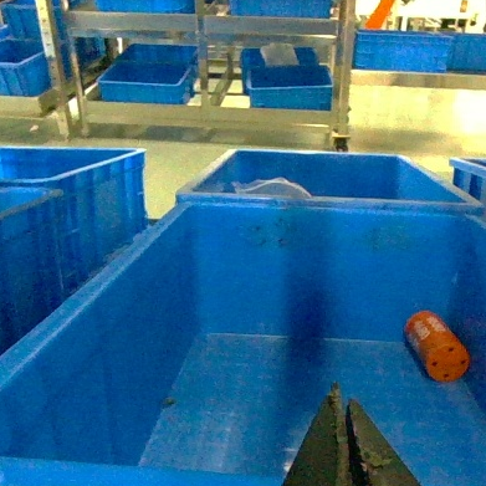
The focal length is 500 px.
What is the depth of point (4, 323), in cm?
47.1
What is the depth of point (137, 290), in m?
0.355
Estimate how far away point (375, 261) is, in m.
0.543
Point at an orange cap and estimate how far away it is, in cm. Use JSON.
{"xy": [443, 356], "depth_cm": 49.2}
